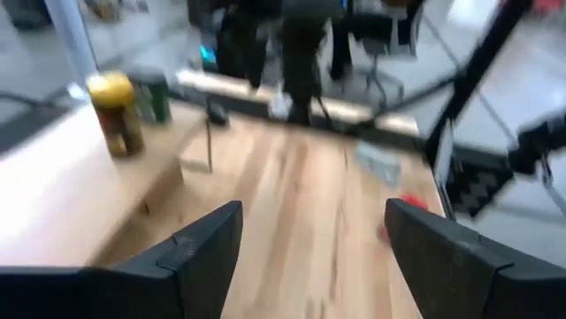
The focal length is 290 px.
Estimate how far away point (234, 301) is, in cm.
42.1
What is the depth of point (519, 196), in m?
1.96
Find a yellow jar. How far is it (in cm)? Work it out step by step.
Location: (109, 85)
Edge pixels: (99, 120), (135, 108)
Size in the image = √((135 - 99)² + (120 - 108)²) = 38 px
Real size ≈ 4.5 cm
Depth = focal length × real size / size in the image = 290 × 4.5 / 38 = 34.3 cm
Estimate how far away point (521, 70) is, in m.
3.84
